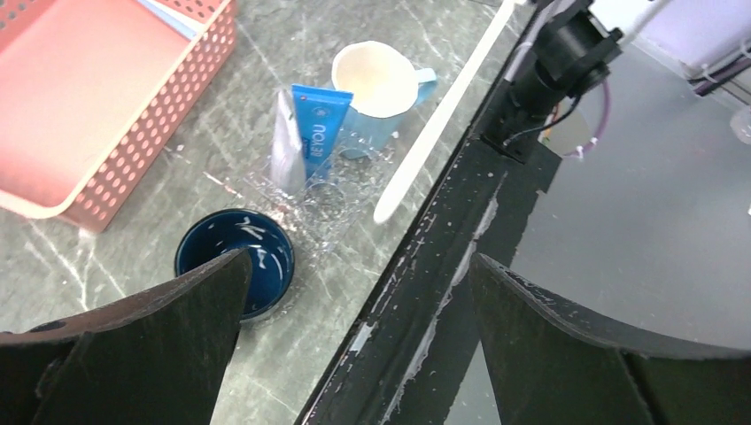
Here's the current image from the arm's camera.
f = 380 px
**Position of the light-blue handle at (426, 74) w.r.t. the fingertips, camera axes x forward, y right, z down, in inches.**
(9.2, 2.3, -6.2)

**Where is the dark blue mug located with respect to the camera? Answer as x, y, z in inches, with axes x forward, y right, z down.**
(13.0, -4.7, 0.4)

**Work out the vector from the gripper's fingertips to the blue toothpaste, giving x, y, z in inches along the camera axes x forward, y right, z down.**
(5.7, -1.4, -4.1)

